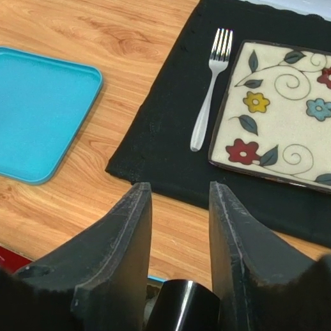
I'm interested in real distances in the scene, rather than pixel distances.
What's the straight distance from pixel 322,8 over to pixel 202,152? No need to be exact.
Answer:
They're about 331 millimeters apart.
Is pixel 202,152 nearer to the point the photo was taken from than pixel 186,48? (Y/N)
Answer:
Y
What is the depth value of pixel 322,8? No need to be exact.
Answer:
622 millimeters, roughly.
